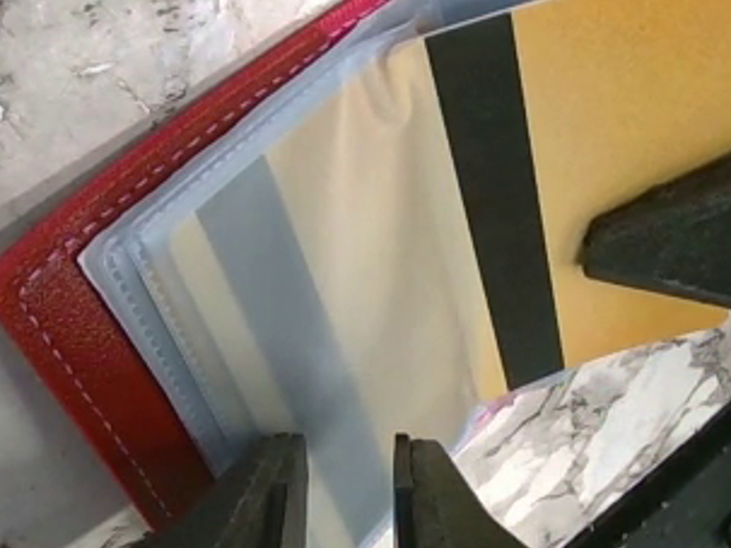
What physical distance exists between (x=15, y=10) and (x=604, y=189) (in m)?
0.10

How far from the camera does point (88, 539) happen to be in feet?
0.47

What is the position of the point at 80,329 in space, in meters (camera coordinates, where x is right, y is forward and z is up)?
(-0.036, 0.122, -0.007)

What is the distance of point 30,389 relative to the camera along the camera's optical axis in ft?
0.42

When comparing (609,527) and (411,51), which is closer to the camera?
(411,51)

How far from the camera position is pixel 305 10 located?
0.438 ft

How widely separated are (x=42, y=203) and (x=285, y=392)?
5.0 centimetres

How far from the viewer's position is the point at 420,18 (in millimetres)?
144

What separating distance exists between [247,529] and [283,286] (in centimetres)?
4.5

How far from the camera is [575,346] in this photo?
0.19 metres

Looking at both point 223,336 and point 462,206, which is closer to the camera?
point 223,336

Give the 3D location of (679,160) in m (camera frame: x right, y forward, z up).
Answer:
(0.053, 0.159, 0.019)

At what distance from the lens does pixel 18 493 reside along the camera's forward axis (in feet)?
0.43

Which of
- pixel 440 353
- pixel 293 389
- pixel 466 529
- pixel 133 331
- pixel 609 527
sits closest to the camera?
pixel 466 529

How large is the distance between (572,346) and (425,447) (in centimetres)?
6.6

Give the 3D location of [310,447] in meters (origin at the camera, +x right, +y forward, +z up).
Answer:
(-0.009, 0.158, -0.029)

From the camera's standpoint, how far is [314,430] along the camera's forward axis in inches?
6.18

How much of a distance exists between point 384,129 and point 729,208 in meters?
0.06

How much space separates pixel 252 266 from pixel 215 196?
0.042 ft

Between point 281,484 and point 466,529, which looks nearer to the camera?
point 466,529

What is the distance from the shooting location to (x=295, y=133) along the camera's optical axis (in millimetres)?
134

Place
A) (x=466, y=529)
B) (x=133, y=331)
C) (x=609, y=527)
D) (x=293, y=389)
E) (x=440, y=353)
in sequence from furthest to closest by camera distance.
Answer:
(x=609, y=527)
(x=440, y=353)
(x=293, y=389)
(x=133, y=331)
(x=466, y=529)

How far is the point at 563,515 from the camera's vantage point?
0.858 feet
